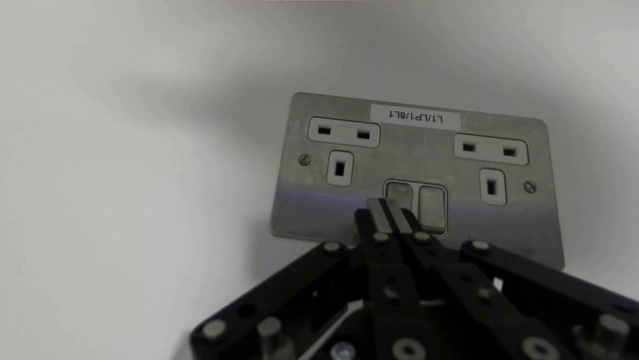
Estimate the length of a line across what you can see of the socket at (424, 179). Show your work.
Real size ≈ 14.6 cm
Endpoints: (280, 162), (555, 195)
Size in the image = √((555 - 280)² + (195 - 162)²) = 277 px
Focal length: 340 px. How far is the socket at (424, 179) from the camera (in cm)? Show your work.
Depth = focal length × real size / size in the image = 340 × 14.6 / 277 = 17.9 cm
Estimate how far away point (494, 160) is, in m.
0.19
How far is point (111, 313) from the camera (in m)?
0.16
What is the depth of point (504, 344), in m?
0.07
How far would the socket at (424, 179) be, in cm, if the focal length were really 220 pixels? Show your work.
Depth = focal length × real size / size in the image = 220 × 14.6 / 277 = 11.6 cm
